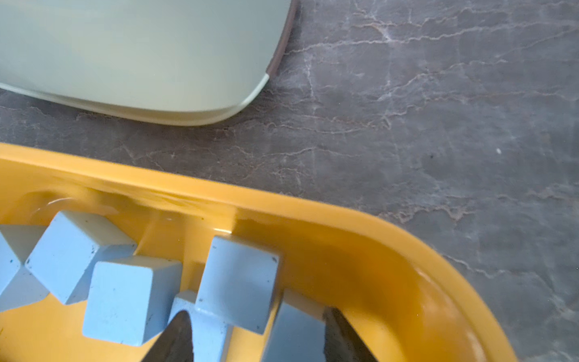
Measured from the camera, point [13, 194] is 5.2 inches away.
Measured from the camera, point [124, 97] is 4.5 inches away.
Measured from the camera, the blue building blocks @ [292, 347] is 4.2 inches away.
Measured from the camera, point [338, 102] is 6.0 inches away.
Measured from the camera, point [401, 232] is 3.1 inches away.
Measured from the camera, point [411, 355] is 4.9 inches away.
